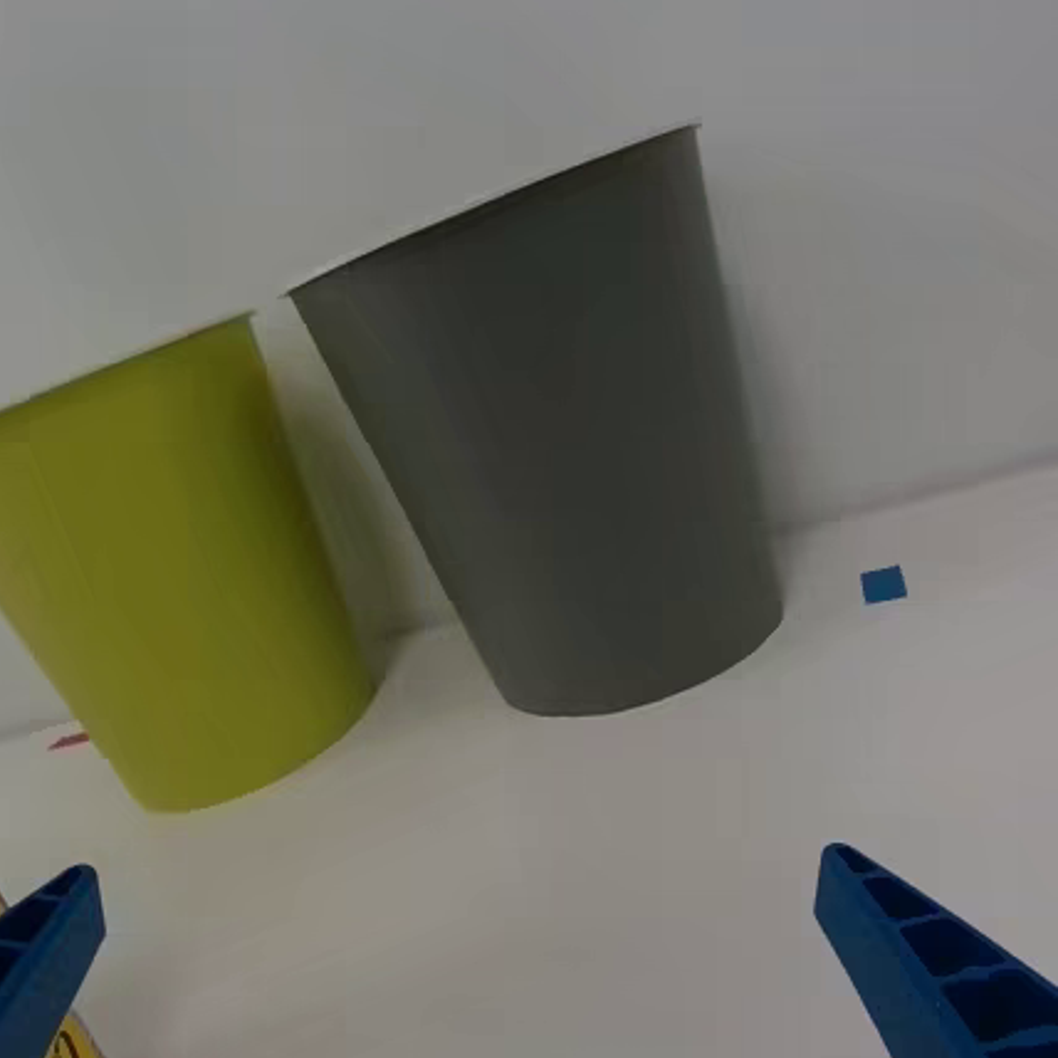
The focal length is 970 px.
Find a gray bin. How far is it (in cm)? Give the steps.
Position in the image: (564, 411)
Edges: (489, 204), (683, 688)
Size in pixels = √((683 - 489)² + (688 - 204)²) = 521 px
Actual size ≈ 22.7 cm
Depth = focal length × actual size / size in pixels = 970 × 22.7 / 521 = 42.3 cm
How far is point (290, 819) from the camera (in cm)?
47.7
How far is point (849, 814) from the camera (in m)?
0.328
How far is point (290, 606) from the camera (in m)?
0.519
